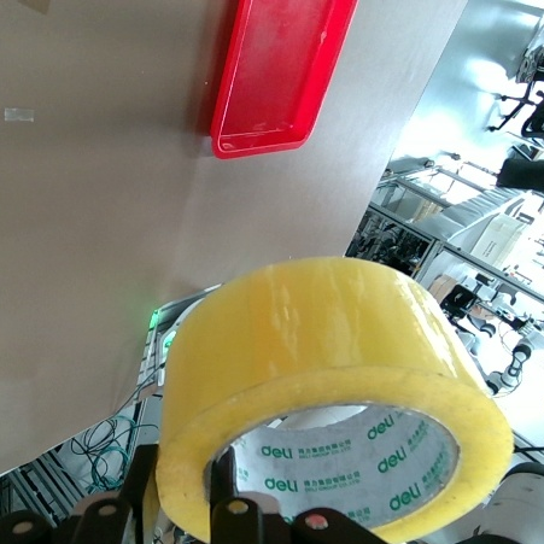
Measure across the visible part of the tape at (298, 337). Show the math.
Real span ≈ 9.2 cm
Edge pixels: (165, 399), (493, 401)
Span in the image = sqrt((493 - 165)^2 + (401 - 399)^2) = 328 px
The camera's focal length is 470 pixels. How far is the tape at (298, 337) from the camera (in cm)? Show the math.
Distance = focal length * real span / span in the image = 470 * 9.2 / 328 = 13.2 cm
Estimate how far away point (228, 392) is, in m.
0.121
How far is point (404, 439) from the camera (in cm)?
17.7
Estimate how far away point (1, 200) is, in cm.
53.0
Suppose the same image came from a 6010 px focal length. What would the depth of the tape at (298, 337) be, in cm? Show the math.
Distance = focal length * real span / span in the image = 6010 * 9.2 / 328 = 168.6 cm
